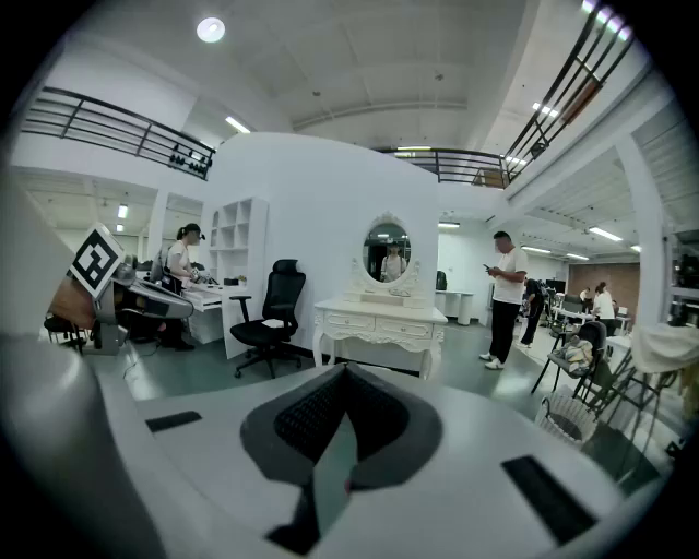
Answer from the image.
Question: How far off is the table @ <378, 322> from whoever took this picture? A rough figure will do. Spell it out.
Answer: Four feet.

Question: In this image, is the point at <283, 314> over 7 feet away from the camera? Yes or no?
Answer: No.

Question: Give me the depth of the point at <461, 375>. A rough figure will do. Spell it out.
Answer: Five feet.

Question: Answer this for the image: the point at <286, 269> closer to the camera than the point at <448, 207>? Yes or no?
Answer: Yes.

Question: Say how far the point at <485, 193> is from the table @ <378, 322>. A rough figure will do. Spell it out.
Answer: Eleven feet.

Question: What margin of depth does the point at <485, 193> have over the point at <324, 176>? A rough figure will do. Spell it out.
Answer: Two feet.

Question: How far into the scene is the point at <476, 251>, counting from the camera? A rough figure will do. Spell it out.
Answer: Eleven feet.

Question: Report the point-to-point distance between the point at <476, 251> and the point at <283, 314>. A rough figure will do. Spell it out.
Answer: Fourteen feet.

